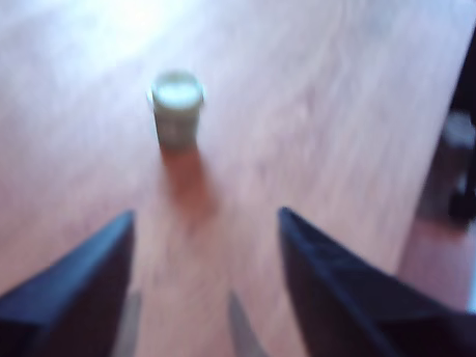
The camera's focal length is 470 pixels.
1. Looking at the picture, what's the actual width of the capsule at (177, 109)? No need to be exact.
29 mm
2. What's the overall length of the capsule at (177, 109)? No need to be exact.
53 mm
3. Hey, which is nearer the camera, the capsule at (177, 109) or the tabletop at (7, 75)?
the capsule
